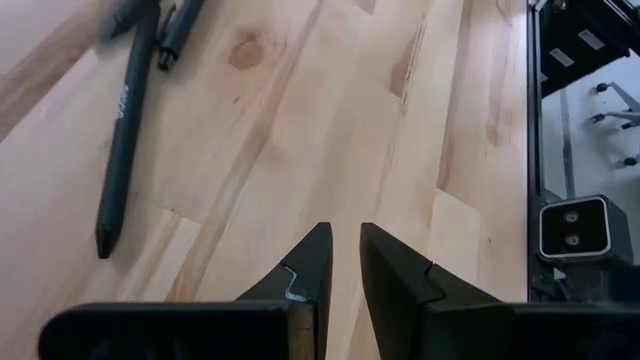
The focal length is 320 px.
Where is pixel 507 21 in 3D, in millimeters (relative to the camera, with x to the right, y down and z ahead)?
(213, -185, 368)

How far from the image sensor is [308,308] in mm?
54

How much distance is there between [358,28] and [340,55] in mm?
37

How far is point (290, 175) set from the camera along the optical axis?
18.7 cm

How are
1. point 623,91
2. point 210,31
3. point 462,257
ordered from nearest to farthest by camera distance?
point 210,31, point 462,257, point 623,91

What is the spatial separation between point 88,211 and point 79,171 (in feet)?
0.062

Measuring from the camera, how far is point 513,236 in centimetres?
25.1

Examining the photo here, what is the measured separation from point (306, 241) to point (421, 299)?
0.036m

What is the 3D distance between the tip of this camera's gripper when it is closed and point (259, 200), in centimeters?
7.9

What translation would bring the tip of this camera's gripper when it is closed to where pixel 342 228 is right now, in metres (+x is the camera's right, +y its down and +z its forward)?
(0.002, 0.008, 0.080)

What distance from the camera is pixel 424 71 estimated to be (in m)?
0.272

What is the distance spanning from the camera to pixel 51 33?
15.7cm

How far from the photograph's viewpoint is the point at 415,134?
24.2cm

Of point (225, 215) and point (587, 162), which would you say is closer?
point (225, 215)

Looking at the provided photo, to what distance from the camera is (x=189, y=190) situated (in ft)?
0.527

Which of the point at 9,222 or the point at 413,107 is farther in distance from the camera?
the point at 413,107

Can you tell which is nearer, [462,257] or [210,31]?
[210,31]

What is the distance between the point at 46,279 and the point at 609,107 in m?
3.438

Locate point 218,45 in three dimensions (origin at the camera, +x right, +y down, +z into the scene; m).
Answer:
(-0.063, -0.083, 0.195)

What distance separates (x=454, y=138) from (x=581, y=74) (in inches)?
18.65

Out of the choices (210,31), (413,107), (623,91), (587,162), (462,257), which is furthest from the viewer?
(623,91)

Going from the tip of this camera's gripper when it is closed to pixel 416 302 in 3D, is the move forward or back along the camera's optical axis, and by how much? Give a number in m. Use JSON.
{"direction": "back", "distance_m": 0.048}

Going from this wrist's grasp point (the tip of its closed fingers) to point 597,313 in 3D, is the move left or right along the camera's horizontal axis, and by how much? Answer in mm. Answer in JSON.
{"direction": "right", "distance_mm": 20}

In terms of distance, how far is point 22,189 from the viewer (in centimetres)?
13.3

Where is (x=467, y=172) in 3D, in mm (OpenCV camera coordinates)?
(114, -8, 253)

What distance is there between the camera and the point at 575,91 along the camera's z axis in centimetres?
240.5

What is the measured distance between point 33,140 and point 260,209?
104 mm
